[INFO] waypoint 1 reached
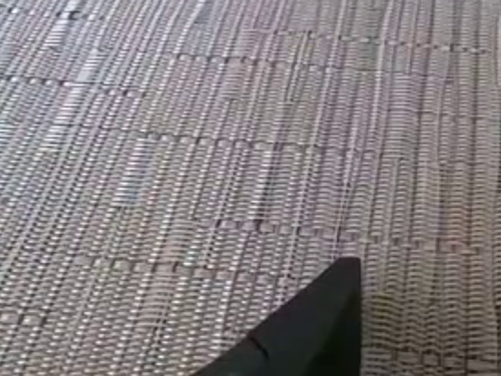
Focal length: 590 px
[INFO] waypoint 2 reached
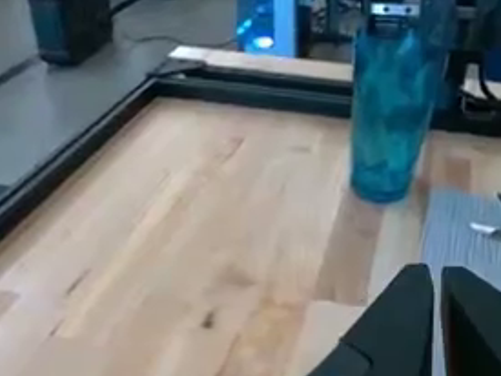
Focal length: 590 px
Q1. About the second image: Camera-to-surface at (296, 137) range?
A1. 27.7 in.

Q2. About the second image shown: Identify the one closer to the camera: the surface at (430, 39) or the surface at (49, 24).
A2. The surface at (430, 39).

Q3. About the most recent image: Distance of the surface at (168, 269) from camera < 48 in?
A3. Yes.

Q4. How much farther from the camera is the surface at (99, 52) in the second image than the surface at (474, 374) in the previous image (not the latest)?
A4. 121.8 in.

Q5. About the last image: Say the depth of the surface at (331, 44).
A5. 109.2 in.

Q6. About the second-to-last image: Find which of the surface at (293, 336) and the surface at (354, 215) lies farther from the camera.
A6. The surface at (354, 215).

